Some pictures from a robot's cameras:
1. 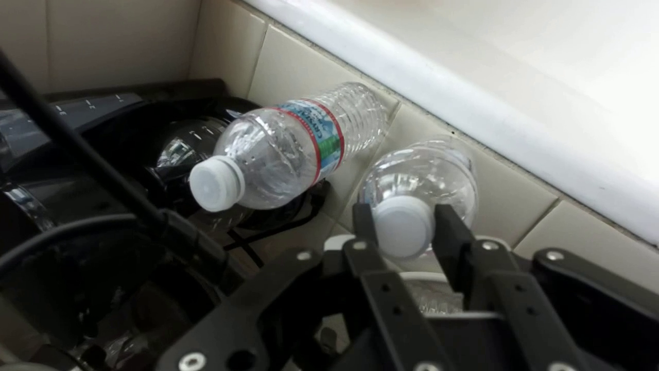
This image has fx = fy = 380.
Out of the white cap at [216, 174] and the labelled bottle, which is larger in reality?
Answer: the labelled bottle
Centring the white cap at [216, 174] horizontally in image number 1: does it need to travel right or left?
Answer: right
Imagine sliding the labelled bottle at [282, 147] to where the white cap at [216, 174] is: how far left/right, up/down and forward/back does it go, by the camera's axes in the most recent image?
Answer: 32 millimeters to the left, 17 millimeters down, 23 millimeters back
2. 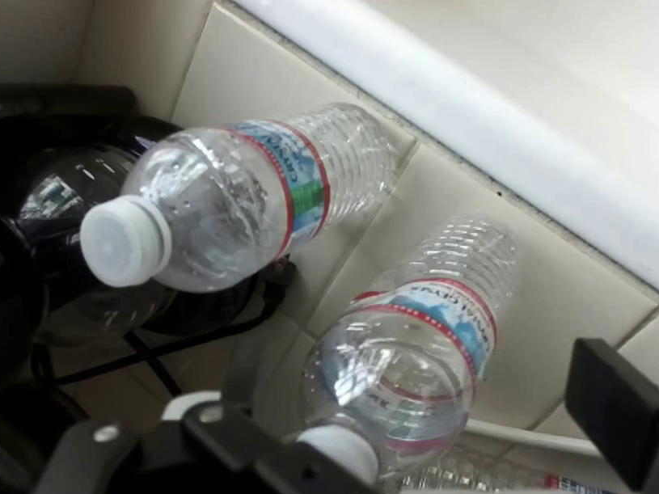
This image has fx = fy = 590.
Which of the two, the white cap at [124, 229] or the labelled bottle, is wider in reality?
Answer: the labelled bottle
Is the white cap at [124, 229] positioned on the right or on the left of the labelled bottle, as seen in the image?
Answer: left
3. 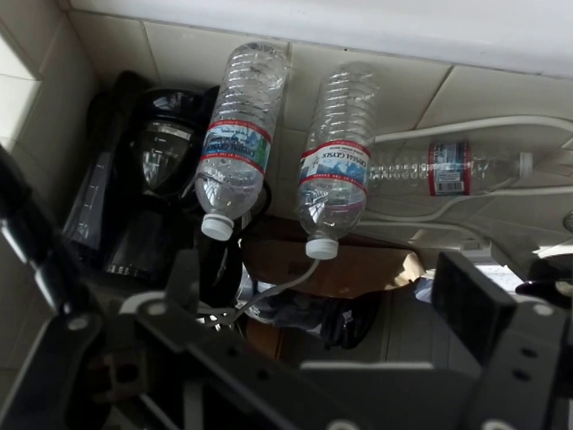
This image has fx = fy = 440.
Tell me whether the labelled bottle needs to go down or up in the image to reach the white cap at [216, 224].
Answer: down
